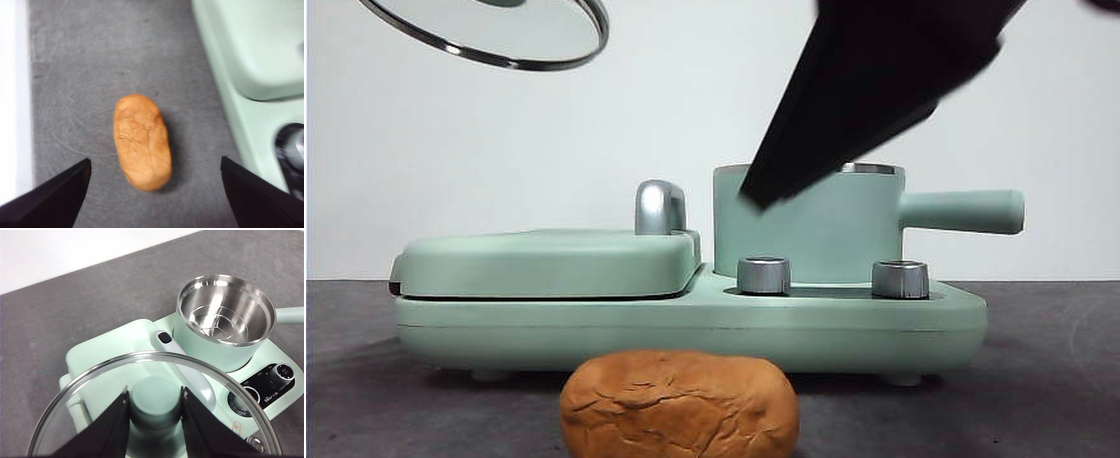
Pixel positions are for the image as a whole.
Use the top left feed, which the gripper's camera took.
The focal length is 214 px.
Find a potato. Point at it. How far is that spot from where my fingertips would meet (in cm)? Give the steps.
Where the fingertips would meet: pixel (157, 164), depth: about 12.3 cm
Potato: pixel (141, 141), depth: about 19.3 cm
Ahead = object depth - fingertip depth = 19.3 - 12.3 = 7.0 cm
Right of the fingertips: about -1.4 cm
Down from the fingertips: about -0.4 cm
Total distance = sqrt(ahead^2 + right^2 + down^2) = sqrt(7.0^2 + (-1.4)^2 + (-0.4)^2) = 7.1 cm
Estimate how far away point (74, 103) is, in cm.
25.1
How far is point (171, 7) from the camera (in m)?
0.308
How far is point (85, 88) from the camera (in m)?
0.258
